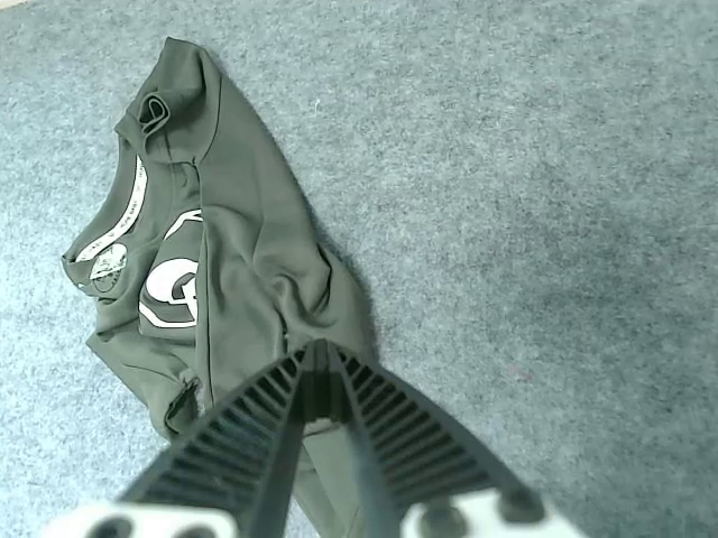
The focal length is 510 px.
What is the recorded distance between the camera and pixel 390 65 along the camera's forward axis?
35.6 centimetres

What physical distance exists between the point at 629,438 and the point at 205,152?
320 mm

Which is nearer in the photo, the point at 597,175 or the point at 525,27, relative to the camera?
the point at 597,175

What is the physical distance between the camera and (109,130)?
0.41 metres

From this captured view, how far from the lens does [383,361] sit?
30.2cm

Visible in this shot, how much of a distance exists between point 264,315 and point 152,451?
0.11 m

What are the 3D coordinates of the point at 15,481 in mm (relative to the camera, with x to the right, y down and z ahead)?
(-234, 144, 345)

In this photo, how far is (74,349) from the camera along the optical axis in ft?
1.18

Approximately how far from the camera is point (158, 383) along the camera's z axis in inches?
12.56

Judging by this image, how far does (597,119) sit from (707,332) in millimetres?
137

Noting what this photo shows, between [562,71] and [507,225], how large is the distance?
109 millimetres

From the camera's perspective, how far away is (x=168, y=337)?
32.6 centimetres

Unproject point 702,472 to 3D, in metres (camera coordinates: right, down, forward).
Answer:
(0.170, 0.100, 0.249)

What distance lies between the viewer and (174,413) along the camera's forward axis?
1.020 feet

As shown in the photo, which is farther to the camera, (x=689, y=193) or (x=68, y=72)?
(x=68, y=72)

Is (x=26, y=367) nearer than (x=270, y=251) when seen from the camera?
No

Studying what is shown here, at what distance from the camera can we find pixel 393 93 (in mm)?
350

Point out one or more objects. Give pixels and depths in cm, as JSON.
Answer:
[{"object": "dark green shirt", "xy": [213, 247], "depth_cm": 33.7}]
